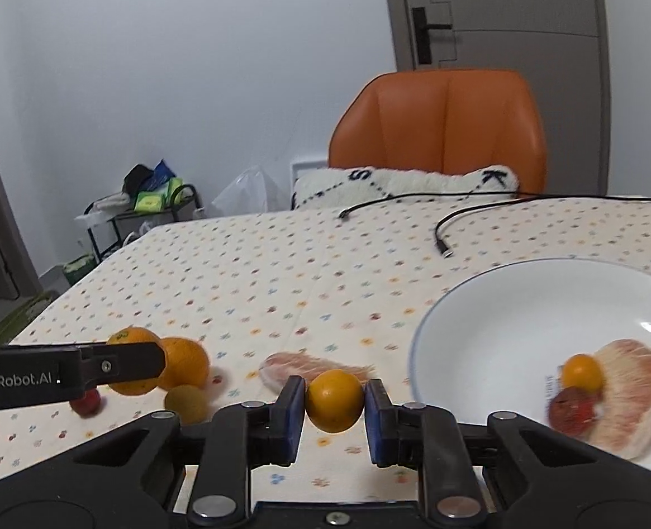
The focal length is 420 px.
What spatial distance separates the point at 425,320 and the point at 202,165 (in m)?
1.879

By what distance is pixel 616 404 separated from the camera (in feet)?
0.549

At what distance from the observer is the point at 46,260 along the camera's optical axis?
7.948ft

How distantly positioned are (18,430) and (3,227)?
271.8 centimetres

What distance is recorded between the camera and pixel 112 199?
6.333 ft

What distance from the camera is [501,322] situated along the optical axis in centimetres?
25.2

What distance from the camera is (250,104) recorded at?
1.733 meters

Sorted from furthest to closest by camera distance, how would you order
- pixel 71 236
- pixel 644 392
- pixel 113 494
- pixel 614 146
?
1. pixel 71 236
2. pixel 614 146
3. pixel 644 392
4. pixel 113 494

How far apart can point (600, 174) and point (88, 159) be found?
8.469 ft

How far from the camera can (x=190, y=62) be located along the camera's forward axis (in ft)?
5.523

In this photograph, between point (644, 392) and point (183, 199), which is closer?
point (644, 392)

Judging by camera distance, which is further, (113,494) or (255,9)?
(255,9)

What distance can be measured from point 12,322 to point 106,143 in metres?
1.253

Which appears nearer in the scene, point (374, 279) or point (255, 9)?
point (374, 279)

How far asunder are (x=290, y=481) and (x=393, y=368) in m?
0.101

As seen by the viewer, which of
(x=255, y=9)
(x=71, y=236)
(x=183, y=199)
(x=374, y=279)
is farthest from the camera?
(x=71, y=236)

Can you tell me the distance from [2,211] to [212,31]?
1795mm

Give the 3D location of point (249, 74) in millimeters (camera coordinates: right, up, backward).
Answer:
(-333, 831, -1665)

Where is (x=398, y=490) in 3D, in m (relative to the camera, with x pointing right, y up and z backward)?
(0.035, -0.108, -0.177)

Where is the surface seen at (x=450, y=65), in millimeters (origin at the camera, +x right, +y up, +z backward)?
(485, 794, -1463)

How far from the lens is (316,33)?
5.012 ft

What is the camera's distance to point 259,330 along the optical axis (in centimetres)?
32.2

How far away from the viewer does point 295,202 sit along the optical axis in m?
0.898
